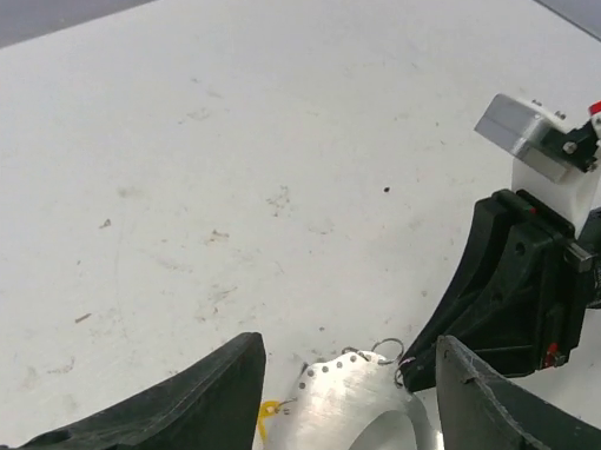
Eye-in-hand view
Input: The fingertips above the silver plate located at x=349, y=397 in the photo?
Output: Yes.
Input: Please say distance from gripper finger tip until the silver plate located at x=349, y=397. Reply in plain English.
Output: Straight-line range from the fingertips to the silver plate located at x=349, y=397: 20.3 centimetres.
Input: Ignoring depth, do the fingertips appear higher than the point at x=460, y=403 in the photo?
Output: Yes.
